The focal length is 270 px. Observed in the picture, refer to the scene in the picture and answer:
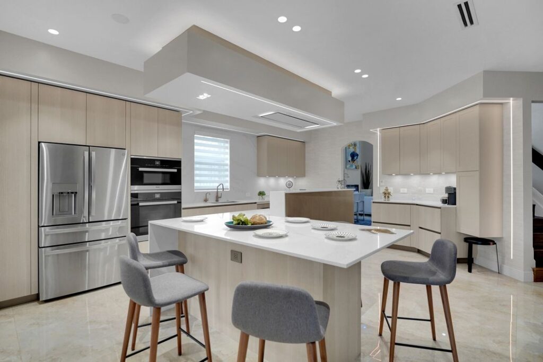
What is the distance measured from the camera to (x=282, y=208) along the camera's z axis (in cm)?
354

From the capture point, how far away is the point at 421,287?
3389 mm

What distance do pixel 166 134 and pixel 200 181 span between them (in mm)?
1448

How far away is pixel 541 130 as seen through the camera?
4750mm

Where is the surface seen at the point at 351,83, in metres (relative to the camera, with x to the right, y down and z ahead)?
(1.18, -1.43, 4.00)

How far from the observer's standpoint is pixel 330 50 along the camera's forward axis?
2980 millimetres

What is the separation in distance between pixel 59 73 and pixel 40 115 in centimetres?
50

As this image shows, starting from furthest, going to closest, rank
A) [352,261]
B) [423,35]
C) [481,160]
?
[481,160] > [423,35] > [352,261]

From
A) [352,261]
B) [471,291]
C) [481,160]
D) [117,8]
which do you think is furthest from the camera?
[481,160]

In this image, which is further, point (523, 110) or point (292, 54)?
point (523, 110)

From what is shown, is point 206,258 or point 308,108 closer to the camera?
point 206,258

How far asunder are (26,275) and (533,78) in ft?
21.7

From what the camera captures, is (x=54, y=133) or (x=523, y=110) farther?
(x=523, y=110)

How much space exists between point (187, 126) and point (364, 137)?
3.92 m

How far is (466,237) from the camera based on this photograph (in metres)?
4.34

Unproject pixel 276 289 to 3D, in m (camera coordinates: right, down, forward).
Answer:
(0.02, 0.44, 1.11)

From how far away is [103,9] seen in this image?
226 centimetres

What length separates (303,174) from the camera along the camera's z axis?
7234mm

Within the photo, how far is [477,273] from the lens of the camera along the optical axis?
154 inches

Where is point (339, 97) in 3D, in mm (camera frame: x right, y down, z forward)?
(1145, -1419, 4609)

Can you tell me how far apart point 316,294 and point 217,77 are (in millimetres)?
1975

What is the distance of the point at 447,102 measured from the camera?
430 cm

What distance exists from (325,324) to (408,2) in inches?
97.2
